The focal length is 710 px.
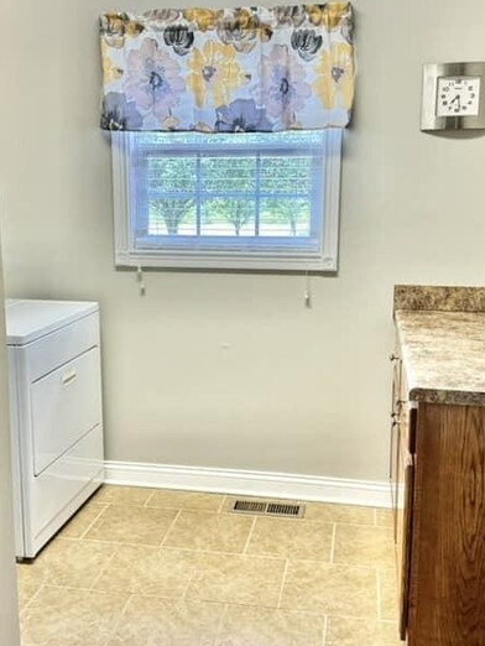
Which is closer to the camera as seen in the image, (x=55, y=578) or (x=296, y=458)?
(x=55, y=578)

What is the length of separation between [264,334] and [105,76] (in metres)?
1.30

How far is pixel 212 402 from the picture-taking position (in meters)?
3.27

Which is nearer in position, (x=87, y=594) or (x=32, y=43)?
(x=87, y=594)

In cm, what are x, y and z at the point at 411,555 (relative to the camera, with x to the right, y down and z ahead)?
(47, 64, 200)

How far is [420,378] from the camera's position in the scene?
6.43 feet

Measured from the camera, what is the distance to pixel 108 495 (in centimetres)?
327

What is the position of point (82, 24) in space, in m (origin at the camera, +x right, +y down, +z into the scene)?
(-0.69, -1.29, 3.04)

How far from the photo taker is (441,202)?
9.63ft

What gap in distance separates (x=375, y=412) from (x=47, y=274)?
5.31 feet

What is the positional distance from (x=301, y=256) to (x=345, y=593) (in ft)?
4.42

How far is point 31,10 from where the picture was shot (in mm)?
3067

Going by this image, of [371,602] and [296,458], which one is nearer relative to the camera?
[371,602]

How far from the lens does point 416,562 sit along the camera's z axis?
1984mm

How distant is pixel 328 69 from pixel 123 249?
1.16 meters

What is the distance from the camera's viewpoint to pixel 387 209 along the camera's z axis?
298 cm

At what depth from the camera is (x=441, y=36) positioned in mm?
2821

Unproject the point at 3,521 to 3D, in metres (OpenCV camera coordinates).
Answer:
(-0.48, 0.40, 1.42)

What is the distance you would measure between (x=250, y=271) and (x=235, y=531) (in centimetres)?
110

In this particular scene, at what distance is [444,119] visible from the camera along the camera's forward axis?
2.84 meters

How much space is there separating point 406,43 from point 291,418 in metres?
1.64
